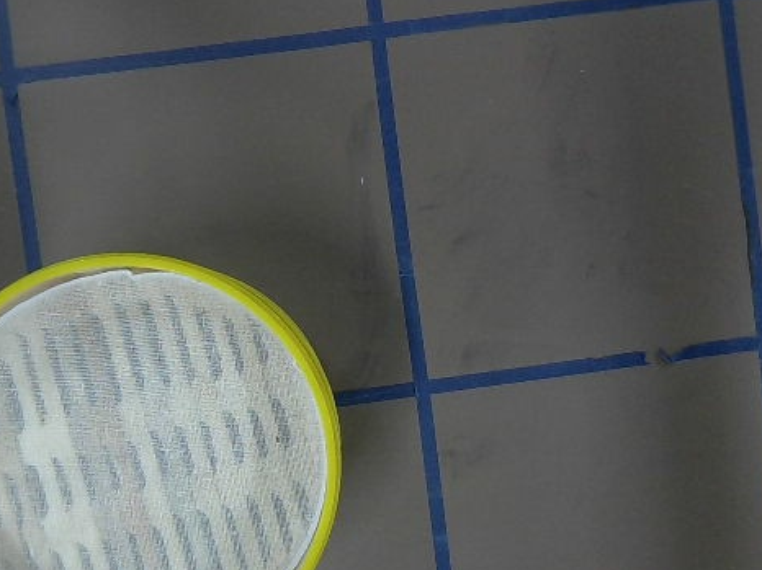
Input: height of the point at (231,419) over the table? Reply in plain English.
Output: Its height is 8.6 centimeters.
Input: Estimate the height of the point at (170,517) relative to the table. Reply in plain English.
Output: It's 8.6 centimeters up.
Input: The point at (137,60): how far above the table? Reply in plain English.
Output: It's 0.0 centimeters up.
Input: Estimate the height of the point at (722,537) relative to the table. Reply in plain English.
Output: Its height is 0.0 centimeters.
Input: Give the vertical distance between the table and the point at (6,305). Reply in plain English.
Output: Its height is 12.0 centimeters.
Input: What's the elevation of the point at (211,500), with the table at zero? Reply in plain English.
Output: Its height is 8.7 centimeters.
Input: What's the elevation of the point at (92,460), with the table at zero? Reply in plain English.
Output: Its height is 8.6 centimeters.
